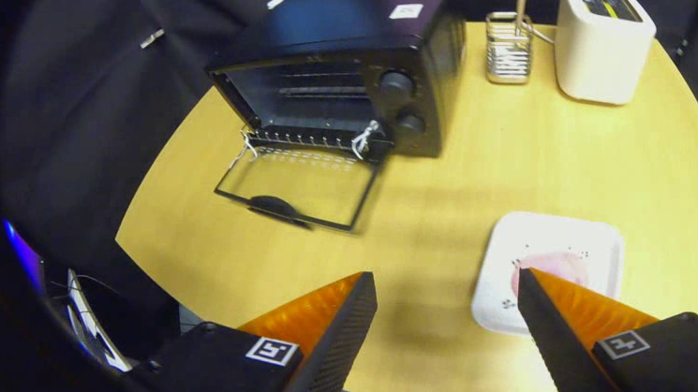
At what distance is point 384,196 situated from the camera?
1.311 ft

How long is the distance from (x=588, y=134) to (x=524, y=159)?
0.11 m

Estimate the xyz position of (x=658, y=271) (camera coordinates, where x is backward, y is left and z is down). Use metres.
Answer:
(-0.198, -0.317, 0.120)

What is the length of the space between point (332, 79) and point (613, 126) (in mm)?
457

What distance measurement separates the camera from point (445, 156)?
392mm

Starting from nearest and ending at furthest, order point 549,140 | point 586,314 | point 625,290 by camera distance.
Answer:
point 586,314 < point 625,290 < point 549,140

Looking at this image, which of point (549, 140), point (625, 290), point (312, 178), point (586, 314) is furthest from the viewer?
point (312, 178)

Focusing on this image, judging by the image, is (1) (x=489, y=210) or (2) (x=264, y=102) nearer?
(1) (x=489, y=210)

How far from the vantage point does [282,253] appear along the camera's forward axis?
0.42 m

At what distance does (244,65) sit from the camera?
0.36 m

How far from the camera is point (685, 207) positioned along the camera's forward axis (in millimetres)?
205

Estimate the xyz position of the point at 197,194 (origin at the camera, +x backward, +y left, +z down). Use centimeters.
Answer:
(-55.7, 30.5, 0.8)

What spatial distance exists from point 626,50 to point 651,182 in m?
0.21

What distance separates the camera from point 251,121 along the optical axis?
0.51 m

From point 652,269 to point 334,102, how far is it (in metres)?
0.54

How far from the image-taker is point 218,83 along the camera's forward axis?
0.43 m

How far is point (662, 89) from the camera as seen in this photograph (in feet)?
0.91

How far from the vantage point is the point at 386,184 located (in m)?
0.41

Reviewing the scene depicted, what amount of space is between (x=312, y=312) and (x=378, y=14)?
13.59 inches

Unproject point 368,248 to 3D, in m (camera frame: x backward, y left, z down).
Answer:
(-0.370, -0.021, 0.073)

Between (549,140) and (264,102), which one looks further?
(264,102)

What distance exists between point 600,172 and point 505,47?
11.57 inches

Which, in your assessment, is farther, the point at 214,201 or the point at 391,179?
the point at 214,201
